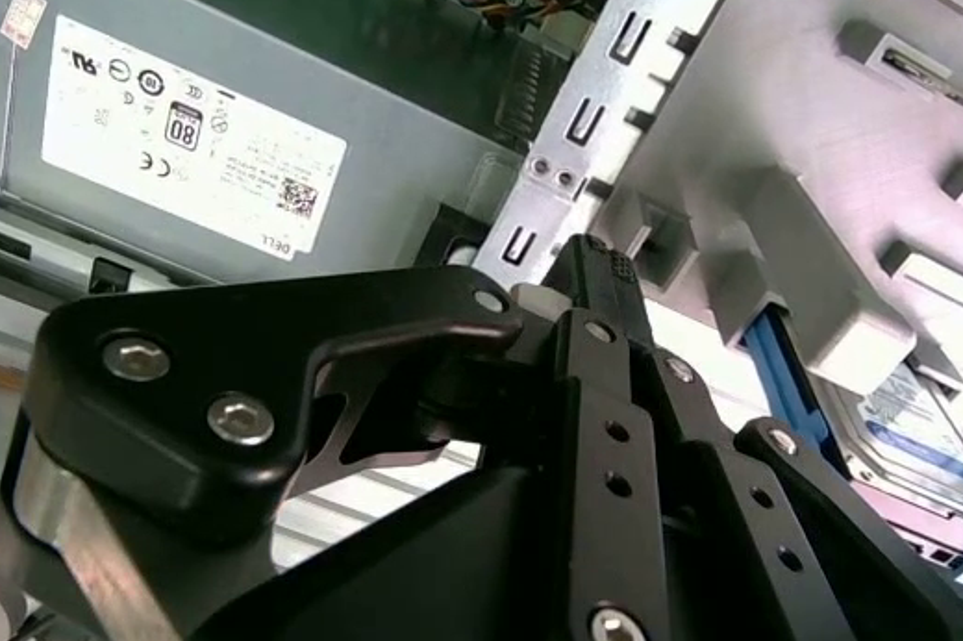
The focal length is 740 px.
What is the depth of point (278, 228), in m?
0.21
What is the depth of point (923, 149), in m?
0.34
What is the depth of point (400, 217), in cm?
20.9
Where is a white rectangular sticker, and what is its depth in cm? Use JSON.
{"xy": [154, 132], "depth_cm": 19.8}
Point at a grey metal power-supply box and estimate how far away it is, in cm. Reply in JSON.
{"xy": [225, 99], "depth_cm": 19.3}
